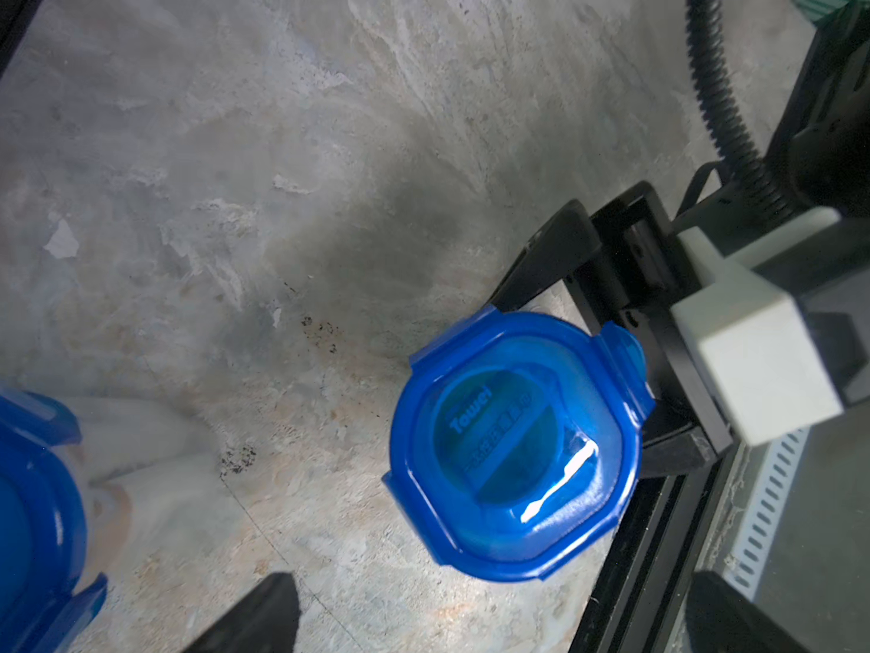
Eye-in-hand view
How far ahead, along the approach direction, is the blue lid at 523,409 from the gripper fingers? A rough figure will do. Approximately 6 cm
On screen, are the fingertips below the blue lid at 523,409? Yes
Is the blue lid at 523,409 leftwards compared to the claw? No
